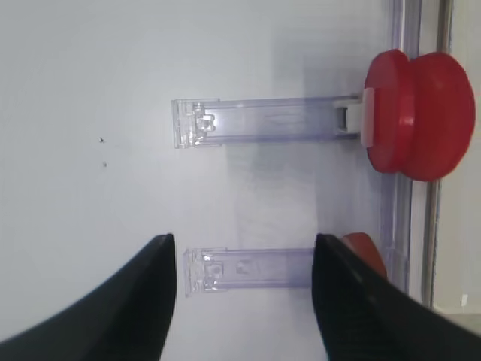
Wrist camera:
In the gripper's forward direction, the gap from the tips to the orange cheese at (365, 251) measures ten centimetres.
Seen from the wrist camera, the orange cheese at (365, 251) is offset from the fingertips by eight centimetres to the right.
The red tomato slices at (417, 113) is positioned to the gripper's right.
Counting only the direction the gripper points, the red tomato slices at (417, 113) is ahead of the jaw tips by eleven centimetres.
